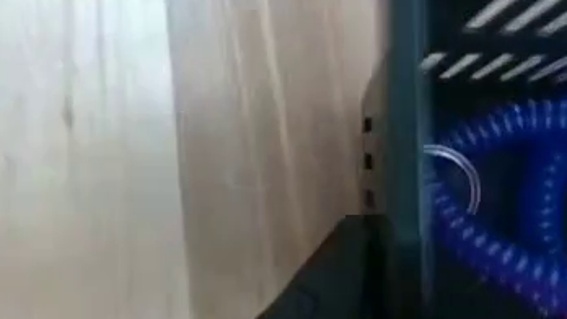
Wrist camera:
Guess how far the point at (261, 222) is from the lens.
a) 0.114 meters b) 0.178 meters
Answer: a
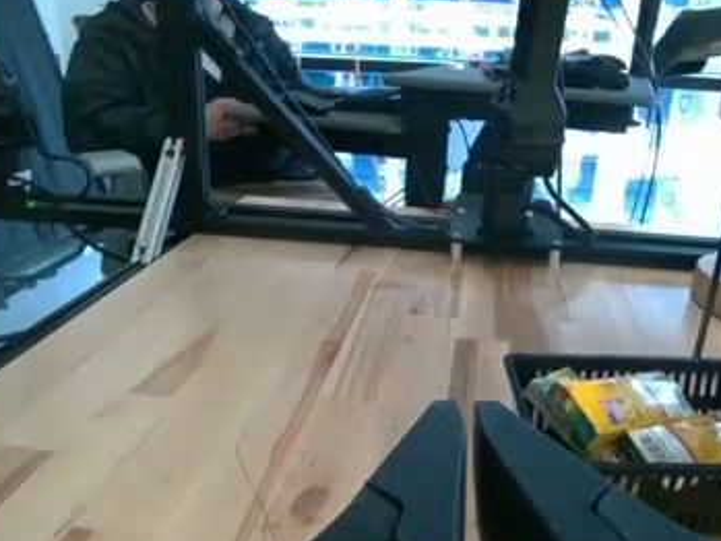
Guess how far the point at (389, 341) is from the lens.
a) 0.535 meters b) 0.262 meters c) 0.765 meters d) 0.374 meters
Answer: a
